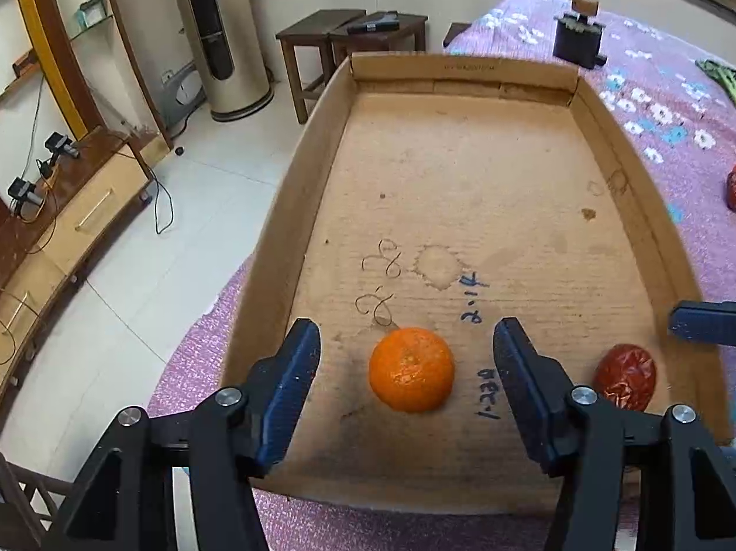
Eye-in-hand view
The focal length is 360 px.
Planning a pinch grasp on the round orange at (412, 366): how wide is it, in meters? 0.032 meters.
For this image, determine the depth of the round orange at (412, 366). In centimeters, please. 12.2 centimeters.
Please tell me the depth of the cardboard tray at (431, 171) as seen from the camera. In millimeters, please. 229 millimeters.
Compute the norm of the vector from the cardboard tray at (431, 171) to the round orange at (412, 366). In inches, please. 5.4 inches.
